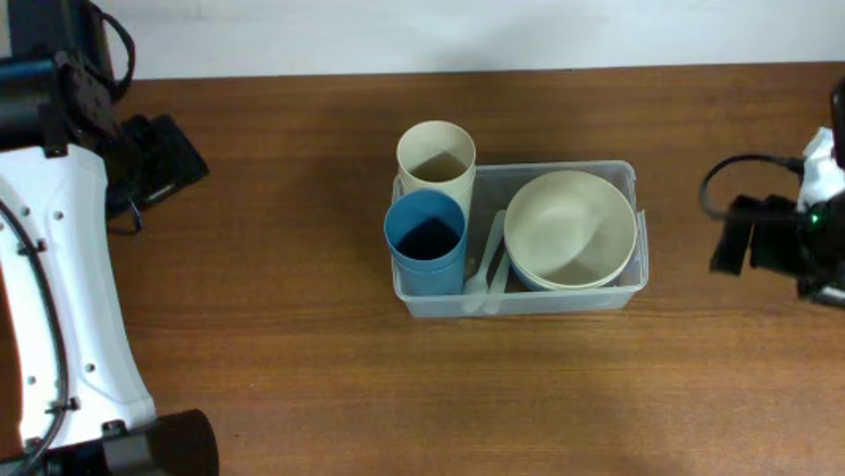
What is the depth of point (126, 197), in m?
0.601
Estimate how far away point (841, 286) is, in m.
0.594
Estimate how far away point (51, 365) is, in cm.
42.6
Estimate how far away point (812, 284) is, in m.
0.598
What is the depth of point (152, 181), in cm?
61.5
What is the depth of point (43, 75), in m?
0.432
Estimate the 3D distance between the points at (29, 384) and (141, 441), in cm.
7.5
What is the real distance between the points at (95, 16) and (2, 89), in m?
0.133
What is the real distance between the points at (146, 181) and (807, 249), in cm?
54.7
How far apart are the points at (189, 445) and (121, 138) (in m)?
0.229
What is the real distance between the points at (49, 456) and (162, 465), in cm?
8.8
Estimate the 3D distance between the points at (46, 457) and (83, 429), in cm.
5.9
